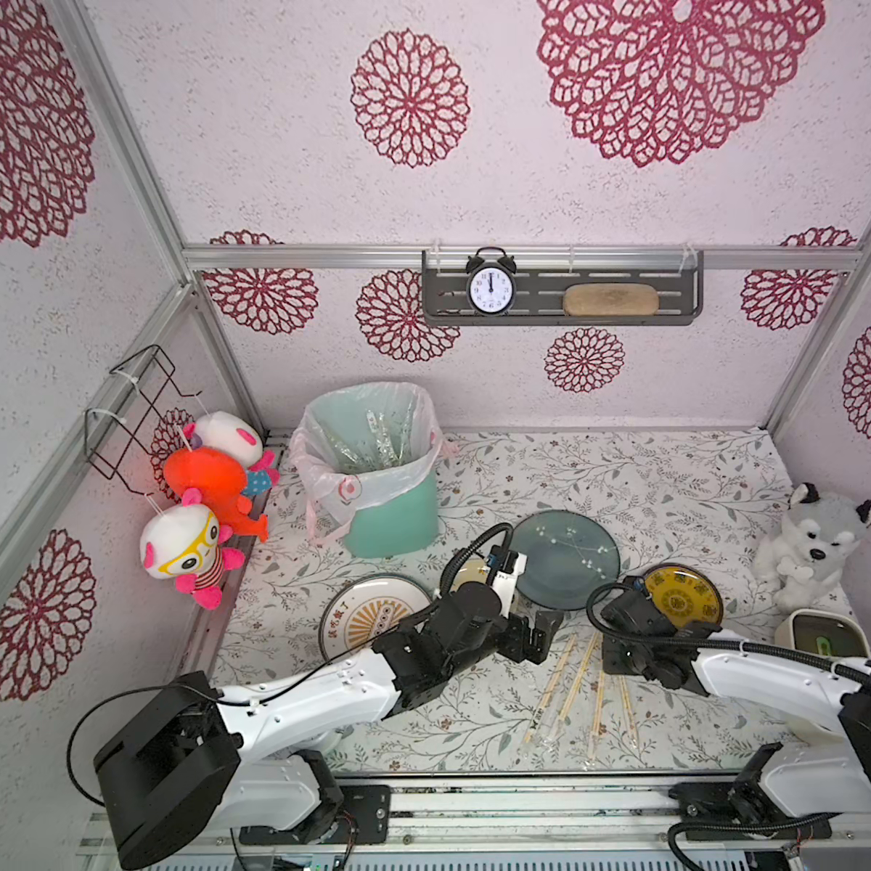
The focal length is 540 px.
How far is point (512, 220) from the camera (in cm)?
91.7
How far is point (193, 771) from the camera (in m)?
0.411
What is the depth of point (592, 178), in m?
0.864
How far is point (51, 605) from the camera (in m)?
0.692
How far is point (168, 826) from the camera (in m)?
0.415
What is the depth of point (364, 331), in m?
1.080
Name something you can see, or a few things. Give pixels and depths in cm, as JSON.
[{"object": "white plush with yellow glasses", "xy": [186, 545], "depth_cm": 81.1}, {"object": "red plush toy", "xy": [217, 475], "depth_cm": 88.3}, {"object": "wooden brush on shelf", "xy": [579, 300], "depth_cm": 92.3}, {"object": "grey husky plush toy", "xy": [816, 538], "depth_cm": 85.0}, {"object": "black alarm clock on shelf", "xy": [491, 272], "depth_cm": 90.7}]
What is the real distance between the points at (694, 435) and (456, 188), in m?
0.739
